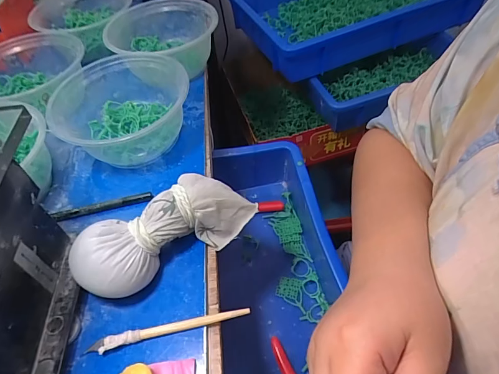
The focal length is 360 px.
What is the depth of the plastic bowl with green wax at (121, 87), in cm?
37.3
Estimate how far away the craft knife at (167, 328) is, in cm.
25.7
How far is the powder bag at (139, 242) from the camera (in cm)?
28.7
